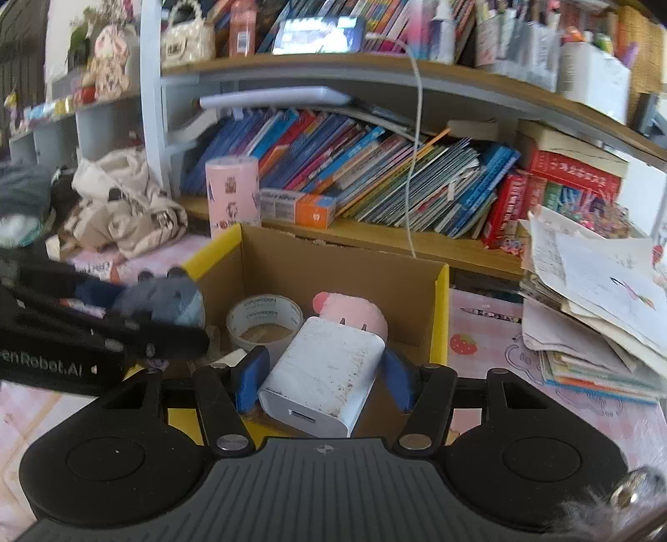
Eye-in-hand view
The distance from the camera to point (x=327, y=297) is 31 cm.
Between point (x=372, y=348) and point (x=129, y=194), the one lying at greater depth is point (x=129, y=194).
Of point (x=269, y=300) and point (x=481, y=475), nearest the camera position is point (x=481, y=475).
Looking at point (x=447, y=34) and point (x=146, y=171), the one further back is point (x=146, y=171).
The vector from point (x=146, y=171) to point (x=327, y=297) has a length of 48 cm.
